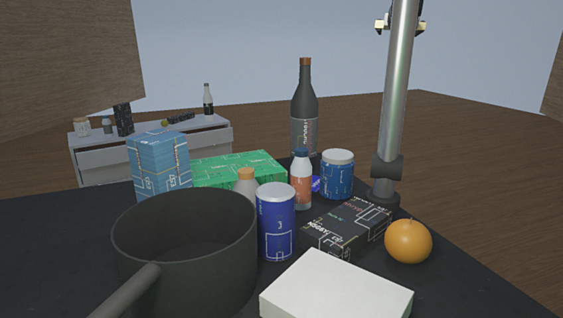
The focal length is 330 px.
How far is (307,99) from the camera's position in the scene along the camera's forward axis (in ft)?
2.741

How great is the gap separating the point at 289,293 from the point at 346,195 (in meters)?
0.350

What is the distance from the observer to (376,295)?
431 millimetres

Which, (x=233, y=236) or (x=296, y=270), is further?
(x=233, y=236)

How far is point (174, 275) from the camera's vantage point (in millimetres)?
385

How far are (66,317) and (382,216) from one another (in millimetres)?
524

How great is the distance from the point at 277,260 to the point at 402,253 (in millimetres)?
202

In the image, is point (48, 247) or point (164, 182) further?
point (48, 247)

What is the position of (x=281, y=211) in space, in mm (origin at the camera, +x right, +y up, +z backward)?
(-1, -83, -514)

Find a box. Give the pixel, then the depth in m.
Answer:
(346, 229), 0.572 m

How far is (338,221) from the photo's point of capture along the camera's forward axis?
596mm

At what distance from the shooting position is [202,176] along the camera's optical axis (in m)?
0.734

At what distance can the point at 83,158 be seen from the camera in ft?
5.174

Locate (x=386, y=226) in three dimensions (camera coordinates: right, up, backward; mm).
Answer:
(202, -130, -625)

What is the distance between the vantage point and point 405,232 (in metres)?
0.520

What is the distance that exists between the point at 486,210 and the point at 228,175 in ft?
6.434

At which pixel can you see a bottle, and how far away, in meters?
(304, 114), 0.844 meters

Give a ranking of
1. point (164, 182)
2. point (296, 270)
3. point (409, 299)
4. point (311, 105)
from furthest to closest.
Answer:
point (311, 105), point (164, 182), point (296, 270), point (409, 299)

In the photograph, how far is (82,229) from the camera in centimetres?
64.6
